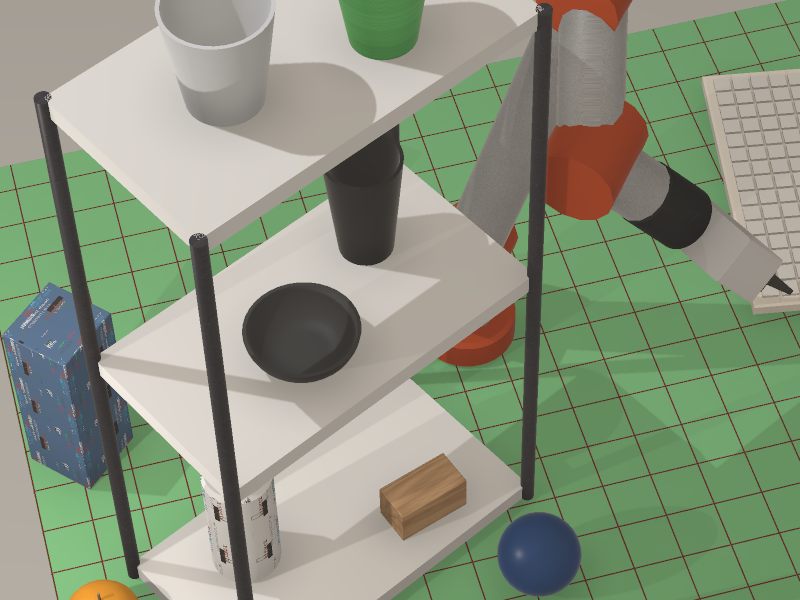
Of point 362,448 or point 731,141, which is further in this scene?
point 731,141

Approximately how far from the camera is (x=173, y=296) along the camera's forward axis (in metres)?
2.43

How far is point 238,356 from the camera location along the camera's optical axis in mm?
1988

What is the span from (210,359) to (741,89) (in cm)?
96.6

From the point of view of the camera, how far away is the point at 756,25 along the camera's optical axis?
8.660ft

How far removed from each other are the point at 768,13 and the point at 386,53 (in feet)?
3.23

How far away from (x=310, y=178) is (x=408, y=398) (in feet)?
2.11

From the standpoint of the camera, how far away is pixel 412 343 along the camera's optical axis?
6.536 feet

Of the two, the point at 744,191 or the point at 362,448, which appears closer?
the point at 362,448

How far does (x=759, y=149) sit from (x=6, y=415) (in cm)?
110.6

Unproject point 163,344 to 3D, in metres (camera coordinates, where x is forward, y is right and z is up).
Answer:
(1.997, -0.187, -0.035)

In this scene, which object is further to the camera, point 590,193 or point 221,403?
point 590,193

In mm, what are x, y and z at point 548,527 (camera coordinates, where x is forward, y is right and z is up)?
(2177, 128, -196)

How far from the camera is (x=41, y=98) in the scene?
5.744 ft

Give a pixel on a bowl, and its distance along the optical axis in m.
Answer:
(301,332), 1.996 m

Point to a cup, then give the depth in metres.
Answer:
[366,200], 1.964 metres

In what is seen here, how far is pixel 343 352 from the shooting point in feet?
6.48

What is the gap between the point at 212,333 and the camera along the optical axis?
5.709 ft

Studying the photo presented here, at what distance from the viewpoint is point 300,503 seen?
2263 millimetres
